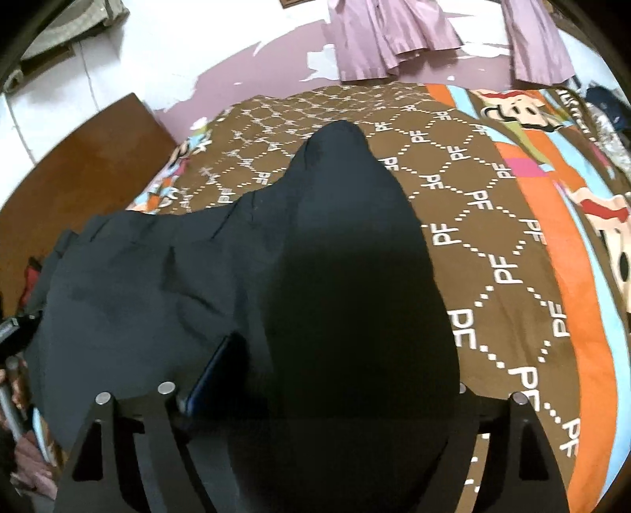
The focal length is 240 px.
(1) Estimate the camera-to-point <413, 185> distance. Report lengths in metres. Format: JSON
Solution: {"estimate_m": 0.267}
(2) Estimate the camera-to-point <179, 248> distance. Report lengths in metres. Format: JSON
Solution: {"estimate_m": 0.170}
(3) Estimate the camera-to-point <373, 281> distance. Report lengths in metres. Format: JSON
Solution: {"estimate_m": 0.116}
